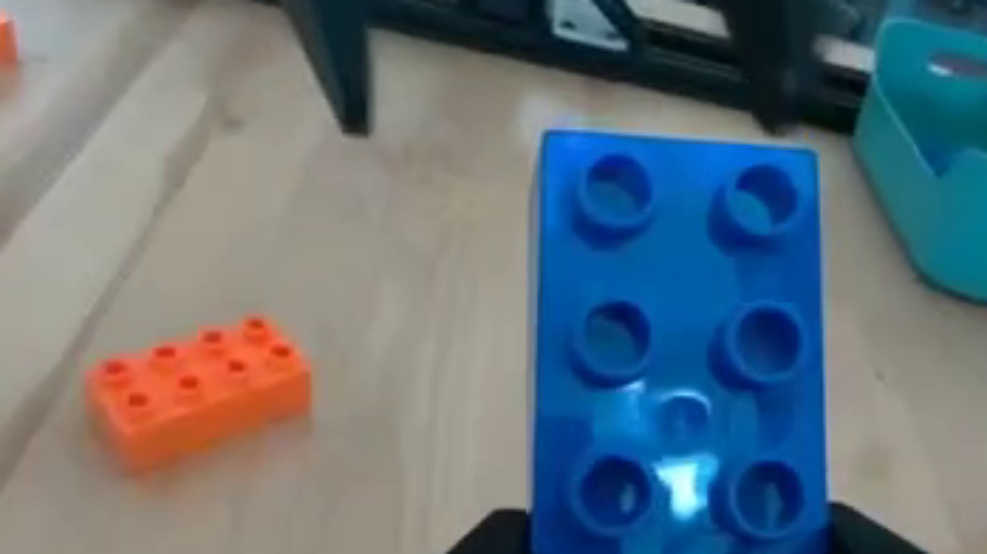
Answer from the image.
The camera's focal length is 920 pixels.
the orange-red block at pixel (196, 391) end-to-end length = 6 cm.
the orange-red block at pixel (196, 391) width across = 3 cm.
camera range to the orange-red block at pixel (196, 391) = 28 cm.
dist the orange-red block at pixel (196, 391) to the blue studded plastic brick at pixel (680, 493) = 22 cm.
